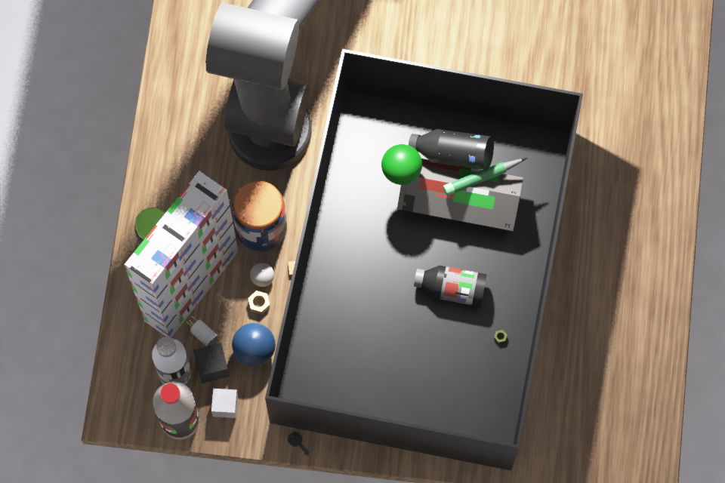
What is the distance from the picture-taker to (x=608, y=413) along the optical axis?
3.398 m

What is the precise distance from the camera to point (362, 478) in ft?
13.570

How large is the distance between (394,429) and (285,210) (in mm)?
415

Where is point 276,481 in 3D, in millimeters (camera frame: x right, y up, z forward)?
(-170, -477, 4134)

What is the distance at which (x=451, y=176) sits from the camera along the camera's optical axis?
11.281 feet

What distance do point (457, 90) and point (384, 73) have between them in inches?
4.88

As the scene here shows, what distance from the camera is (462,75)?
3.405 m

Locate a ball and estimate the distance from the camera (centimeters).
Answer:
(262, 275), 343.1 centimeters

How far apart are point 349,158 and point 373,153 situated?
42 millimetres

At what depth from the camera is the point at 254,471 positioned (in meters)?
4.141

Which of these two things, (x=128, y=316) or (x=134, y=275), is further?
(x=128, y=316)

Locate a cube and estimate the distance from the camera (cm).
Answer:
(211, 363), 337.6 cm

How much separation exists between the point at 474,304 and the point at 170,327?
1.638ft

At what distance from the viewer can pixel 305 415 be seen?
10.791 ft

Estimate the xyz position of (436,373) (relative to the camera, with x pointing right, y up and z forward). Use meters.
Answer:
(0.122, -0.216, 3.416)

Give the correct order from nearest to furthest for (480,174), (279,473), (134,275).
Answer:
(134,275)
(480,174)
(279,473)

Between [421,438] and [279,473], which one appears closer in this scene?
[421,438]

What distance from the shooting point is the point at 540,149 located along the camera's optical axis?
3.539 m

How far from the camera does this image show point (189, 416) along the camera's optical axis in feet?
10.766
